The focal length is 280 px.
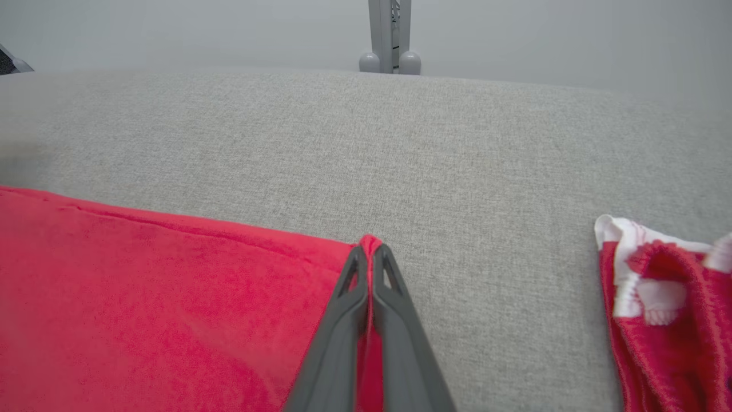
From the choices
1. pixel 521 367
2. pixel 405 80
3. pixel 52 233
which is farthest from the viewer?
pixel 405 80

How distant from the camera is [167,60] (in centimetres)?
57.6

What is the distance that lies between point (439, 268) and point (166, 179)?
7.51 inches

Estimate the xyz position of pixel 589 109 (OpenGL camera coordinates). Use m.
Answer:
(0.177, 0.075, -0.218)

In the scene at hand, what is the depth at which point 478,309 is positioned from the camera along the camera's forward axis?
0.425 ft

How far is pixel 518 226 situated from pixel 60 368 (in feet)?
0.784

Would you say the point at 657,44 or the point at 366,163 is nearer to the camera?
the point at 366,163

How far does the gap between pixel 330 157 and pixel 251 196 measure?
0.187 ft

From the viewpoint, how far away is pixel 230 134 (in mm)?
217

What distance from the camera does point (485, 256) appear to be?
0.144m

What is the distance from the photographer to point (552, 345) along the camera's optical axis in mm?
120

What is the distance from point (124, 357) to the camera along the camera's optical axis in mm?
126

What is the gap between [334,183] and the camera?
177 millimetres

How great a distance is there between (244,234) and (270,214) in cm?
1.8

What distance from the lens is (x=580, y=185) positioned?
0.549 ft

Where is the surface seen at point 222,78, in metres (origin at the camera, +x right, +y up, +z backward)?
(-0.137, 0.122, -0.268)

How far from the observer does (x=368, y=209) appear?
0.539ft

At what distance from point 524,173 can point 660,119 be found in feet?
0.469

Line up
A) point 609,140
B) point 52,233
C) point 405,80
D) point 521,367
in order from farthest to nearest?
point 405,80 → point 609,140 → point 52,233 → point 521,367

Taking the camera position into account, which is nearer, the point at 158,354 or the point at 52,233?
the point at 158,354

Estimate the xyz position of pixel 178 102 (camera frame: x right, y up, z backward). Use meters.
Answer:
(-0.167, 0.091, -0.247)

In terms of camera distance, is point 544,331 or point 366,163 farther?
point 366,163

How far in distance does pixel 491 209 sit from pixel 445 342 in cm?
7.7
